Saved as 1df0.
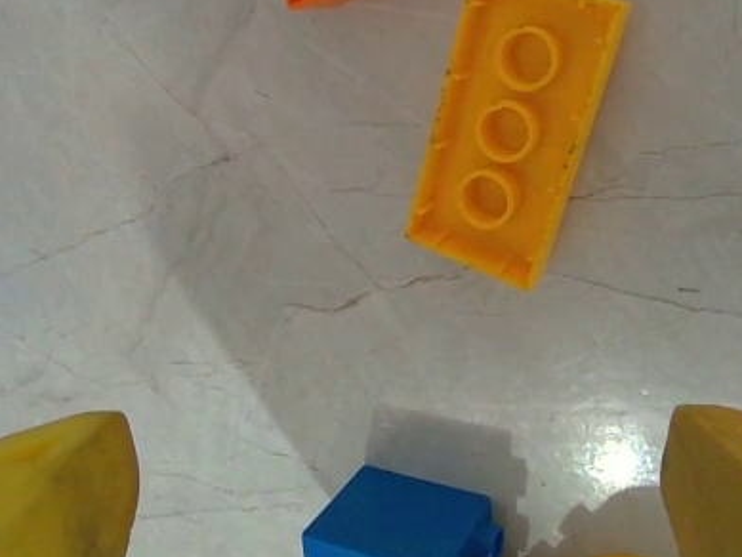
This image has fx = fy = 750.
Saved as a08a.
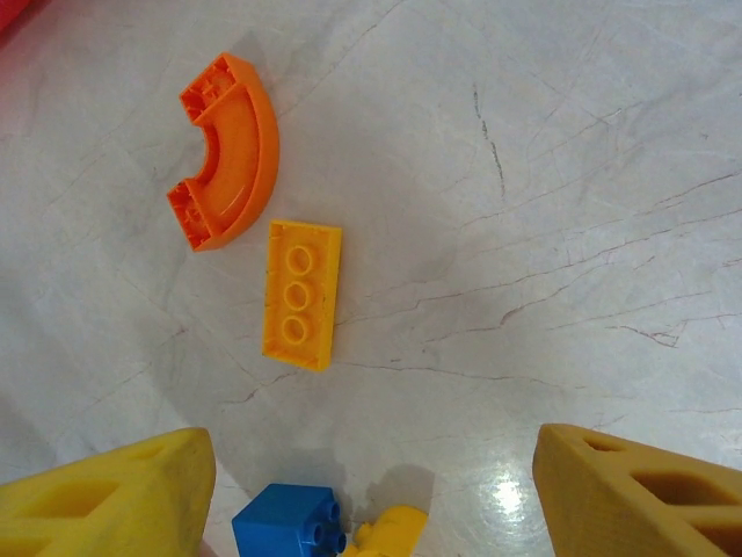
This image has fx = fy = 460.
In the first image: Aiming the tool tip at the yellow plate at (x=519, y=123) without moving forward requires 0.027 m right and 0.011 m up.
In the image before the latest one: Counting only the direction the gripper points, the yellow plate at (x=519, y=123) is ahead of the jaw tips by 0.080 m.
